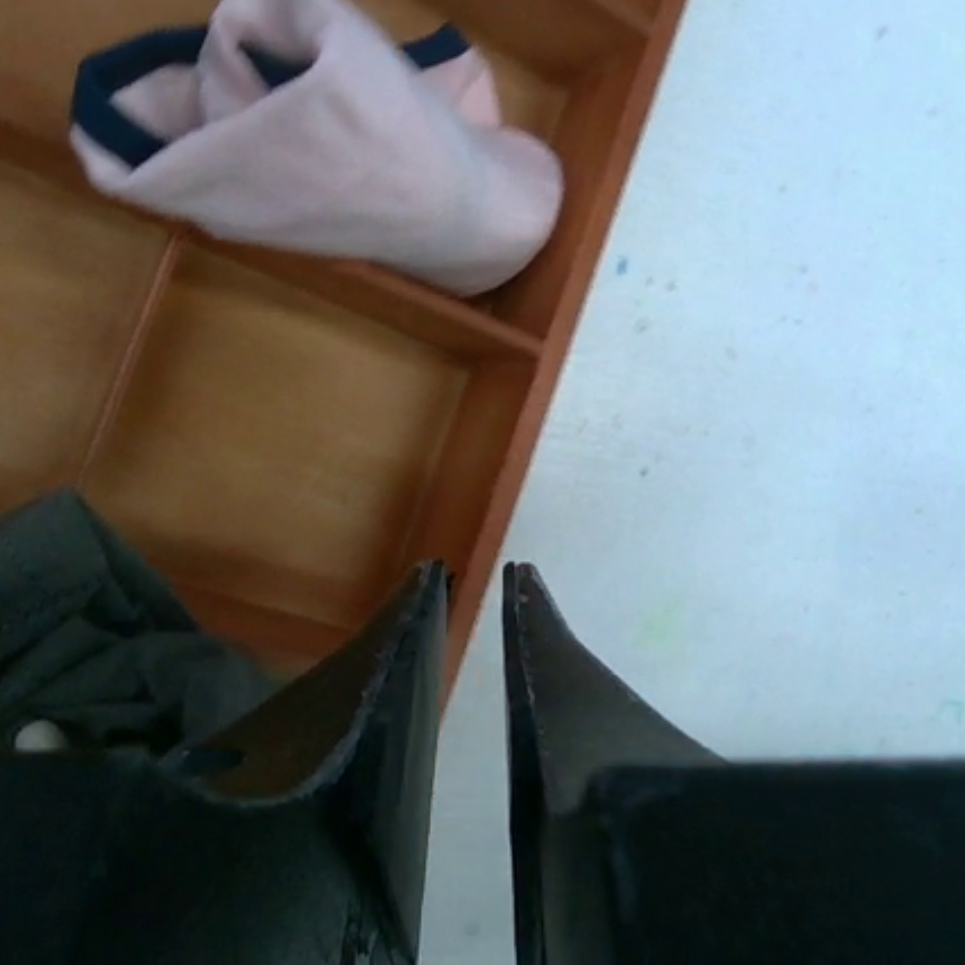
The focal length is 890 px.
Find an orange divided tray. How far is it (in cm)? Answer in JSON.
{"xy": [297, 427], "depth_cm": 24.1}
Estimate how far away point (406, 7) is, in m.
0.239
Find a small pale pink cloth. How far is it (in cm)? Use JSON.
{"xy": [277, 125], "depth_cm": 15.0}
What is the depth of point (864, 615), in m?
0.317
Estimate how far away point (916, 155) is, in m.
0.323
